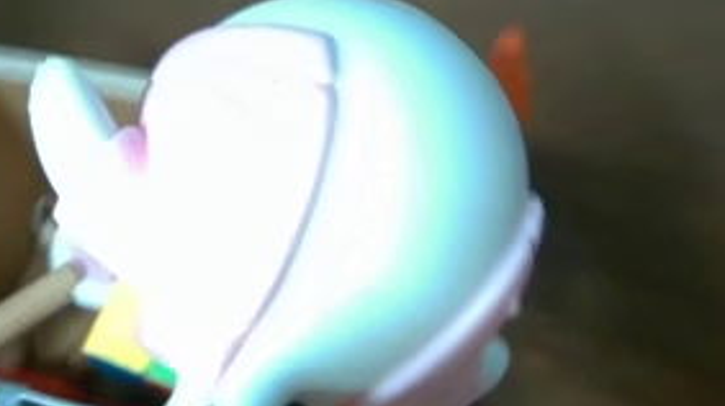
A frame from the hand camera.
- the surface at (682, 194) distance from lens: 344 mm
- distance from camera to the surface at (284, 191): 100 mm
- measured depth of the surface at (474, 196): 108 mm
